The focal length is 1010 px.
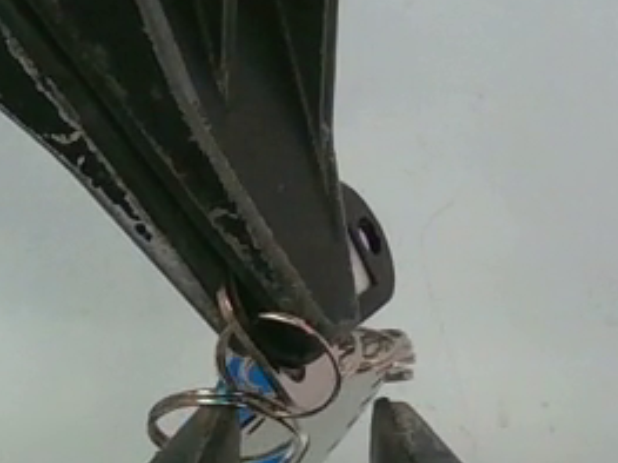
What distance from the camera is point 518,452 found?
48.0 cm

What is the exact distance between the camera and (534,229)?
22.55 inches

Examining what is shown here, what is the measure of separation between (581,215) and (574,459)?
0.161m

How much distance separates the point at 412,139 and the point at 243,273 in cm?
45.3

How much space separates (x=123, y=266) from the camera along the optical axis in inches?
18.09

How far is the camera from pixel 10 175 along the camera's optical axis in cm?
46.7

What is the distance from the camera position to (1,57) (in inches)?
4.78

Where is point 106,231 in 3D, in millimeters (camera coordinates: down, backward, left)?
(1, -468, 93)

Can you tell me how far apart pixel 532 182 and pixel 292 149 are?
1.549 ft

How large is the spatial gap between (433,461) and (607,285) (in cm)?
48.1

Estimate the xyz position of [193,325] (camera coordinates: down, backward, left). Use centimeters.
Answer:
(4.3, -45.5, 5.2)

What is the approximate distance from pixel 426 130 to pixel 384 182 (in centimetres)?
5.5

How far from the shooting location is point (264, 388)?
14.0 cm

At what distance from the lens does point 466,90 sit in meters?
0.619

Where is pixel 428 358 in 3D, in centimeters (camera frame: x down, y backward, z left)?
(6.3, -49.3, -5.8)

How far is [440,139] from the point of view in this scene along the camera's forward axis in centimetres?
58.6

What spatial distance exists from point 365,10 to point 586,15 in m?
0.179

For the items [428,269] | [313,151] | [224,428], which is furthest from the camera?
[428,269]

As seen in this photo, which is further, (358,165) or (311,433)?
(358,165)

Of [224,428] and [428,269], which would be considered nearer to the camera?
[224,428]

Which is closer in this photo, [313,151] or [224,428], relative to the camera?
[224,428]

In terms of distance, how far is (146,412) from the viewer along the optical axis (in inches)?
16.62

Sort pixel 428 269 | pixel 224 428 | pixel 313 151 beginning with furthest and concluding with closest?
pixel 428 269
pixel 313 151
pixel 224 428
